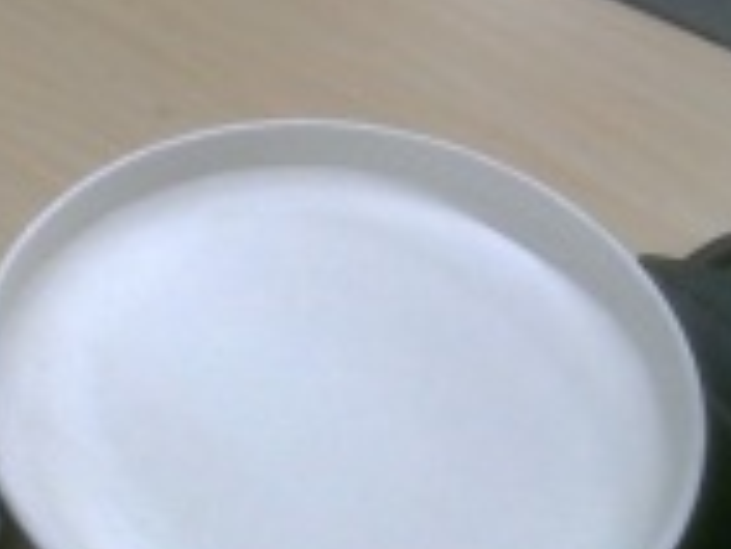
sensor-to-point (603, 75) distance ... 48.6 cm
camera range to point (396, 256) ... 9.5 cm
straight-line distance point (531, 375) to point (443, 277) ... 1.1 cm
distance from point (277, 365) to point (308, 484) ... 1.0 cm
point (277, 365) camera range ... 8.6 cm
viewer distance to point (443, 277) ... 9.4 cm
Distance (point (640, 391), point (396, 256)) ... 2.2 cm
